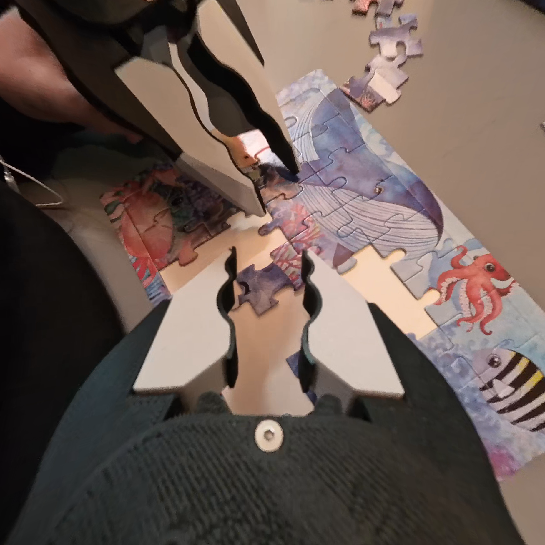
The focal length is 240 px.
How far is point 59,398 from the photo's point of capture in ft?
0.426

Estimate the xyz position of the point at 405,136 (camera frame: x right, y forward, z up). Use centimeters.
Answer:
(10.4, 18.7, 10.6)

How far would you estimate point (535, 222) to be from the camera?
0.540 feet

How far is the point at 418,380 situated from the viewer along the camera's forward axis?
0.065 meters

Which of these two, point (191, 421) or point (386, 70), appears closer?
point (191, 421)

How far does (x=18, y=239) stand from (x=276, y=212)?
0.174 m

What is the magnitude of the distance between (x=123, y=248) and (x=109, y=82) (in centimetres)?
11.1

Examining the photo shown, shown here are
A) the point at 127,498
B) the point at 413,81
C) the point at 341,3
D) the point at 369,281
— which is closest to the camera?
the point at 127,498

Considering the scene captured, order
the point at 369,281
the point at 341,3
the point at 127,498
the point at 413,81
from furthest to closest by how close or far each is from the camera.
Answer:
the point at 341,3 → the point at 413,81 → the point at 369,281 → the point at 127,498

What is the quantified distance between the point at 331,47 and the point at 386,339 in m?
0.258

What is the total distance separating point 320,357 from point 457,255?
149 mm

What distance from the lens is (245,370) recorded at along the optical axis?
0.516 ft

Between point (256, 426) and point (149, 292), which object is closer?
point (256, 426)

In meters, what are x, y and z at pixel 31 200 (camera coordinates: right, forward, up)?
(-0.204, 0.198, 0.061)

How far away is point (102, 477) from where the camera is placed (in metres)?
0.044

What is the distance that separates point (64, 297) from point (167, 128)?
12.9 cm

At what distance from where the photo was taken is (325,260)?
169 millimetres

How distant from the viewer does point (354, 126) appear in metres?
0.191

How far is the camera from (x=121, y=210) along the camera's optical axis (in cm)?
19.0

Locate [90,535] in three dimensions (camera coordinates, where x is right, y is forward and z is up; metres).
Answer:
(-0.029, 0.038, -0.042)

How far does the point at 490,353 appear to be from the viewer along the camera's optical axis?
14.9 centimetres

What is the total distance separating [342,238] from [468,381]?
11.7 centimetres

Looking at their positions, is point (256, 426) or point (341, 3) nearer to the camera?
point (256, 426)
